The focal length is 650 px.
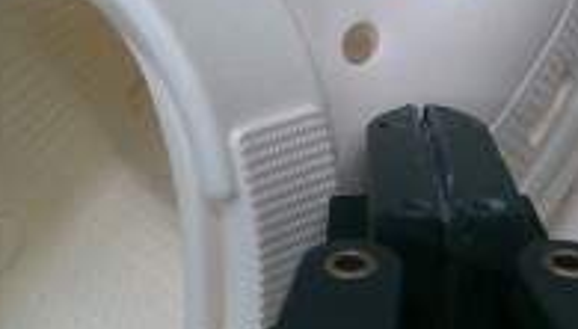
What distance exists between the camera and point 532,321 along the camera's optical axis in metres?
0.066

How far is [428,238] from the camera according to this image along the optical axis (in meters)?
0.078

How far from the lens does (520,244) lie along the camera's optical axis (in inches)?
2.97

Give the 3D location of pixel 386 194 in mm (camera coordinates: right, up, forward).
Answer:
(13, -4, 82)

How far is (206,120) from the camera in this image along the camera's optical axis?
81mm

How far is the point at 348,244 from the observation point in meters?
0.076

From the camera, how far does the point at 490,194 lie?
0.259 ft

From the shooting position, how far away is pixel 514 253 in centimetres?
7.5

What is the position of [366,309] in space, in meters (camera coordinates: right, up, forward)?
(0.008, -0.014, 0.065)

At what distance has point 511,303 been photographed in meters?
0.072

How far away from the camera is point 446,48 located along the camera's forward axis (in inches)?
4.24
